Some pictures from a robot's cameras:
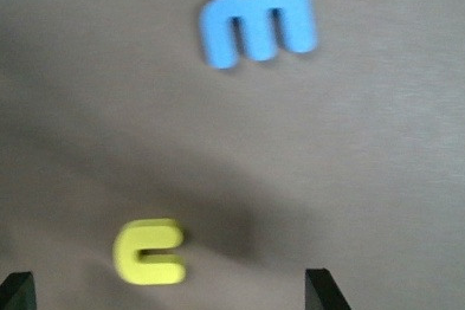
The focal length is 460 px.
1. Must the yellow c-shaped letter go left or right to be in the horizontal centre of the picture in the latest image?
Right.
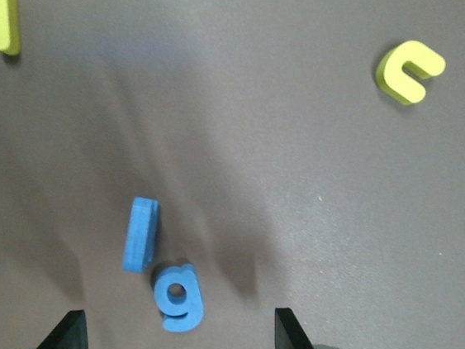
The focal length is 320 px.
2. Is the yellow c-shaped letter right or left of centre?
Right.
